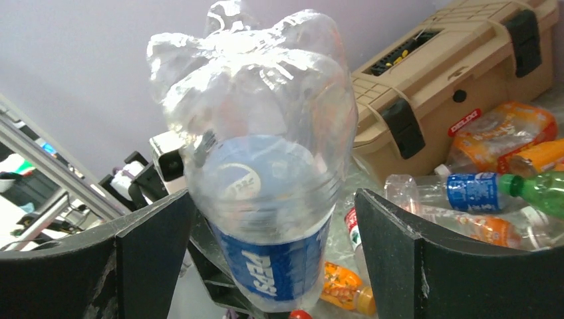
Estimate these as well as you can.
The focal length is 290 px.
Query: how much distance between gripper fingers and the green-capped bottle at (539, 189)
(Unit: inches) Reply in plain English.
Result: I estimate 15.7 inches.
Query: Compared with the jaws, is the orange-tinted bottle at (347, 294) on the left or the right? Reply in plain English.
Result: I'd say right.
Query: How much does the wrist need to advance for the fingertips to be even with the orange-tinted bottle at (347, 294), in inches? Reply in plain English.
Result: Around 1.8 inches forward.
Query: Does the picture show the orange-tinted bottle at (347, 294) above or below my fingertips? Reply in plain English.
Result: The orange-tinted bottle at (347, 294) appears below the fingertips in the picture.
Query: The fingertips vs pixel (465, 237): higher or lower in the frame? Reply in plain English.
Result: The fingertips are higher in the frame.
